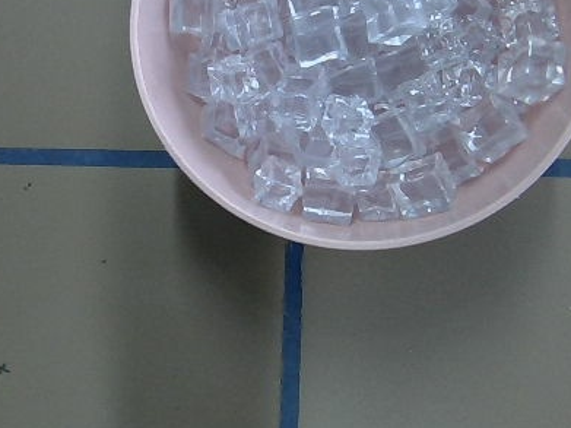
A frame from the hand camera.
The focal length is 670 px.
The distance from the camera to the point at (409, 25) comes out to 0.319 metres.
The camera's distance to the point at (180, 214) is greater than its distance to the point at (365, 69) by 0.066 metres.
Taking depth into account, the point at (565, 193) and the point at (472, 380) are 0.113 metres apart.
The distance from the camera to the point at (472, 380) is 0.374 metres.
